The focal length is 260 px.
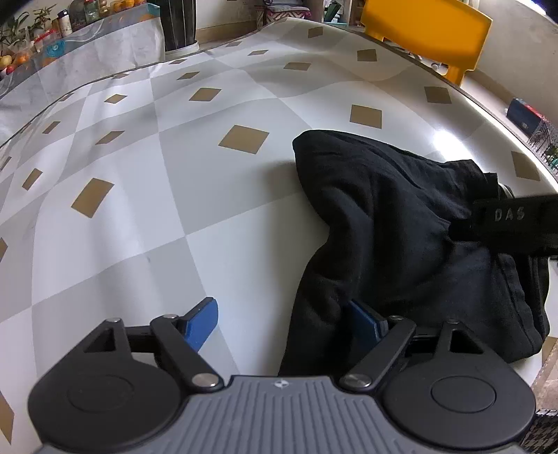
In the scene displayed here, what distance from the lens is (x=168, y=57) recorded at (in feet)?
3.69

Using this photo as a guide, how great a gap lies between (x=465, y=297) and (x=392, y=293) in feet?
0.21

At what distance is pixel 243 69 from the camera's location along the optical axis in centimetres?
41.6

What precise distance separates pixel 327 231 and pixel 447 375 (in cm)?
15.0

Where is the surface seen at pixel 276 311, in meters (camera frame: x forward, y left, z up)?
(0.163, 0.003, -0.044)

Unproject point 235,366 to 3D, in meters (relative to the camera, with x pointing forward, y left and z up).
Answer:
(0.142, 0.027, -0.075)

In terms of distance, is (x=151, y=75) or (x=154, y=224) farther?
(x=151, y=75)

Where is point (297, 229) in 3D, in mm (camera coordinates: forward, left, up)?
(197, -12, 10)

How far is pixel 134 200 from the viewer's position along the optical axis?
8.23 inches

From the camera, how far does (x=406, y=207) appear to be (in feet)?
0.61

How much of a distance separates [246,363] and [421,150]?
295mm

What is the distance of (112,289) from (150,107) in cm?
36.6

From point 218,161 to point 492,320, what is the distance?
27.6 centimetres

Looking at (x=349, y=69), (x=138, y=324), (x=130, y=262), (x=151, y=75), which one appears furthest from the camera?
(x=151, y=75)

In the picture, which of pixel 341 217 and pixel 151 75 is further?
pixel 151 75

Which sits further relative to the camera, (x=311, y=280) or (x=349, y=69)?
(x=349, y=69)

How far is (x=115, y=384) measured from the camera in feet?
0.17

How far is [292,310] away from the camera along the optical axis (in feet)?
0.50

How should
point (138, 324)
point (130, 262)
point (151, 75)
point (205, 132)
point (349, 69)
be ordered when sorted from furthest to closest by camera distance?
point (151, 75)
point (349, 69)
point (205, 132)
point (130, 262)
point (138, 324)

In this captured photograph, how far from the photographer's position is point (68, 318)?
148 mm

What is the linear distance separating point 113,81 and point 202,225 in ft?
2.04

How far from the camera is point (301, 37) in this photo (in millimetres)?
512

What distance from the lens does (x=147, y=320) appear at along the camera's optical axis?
0.504ft
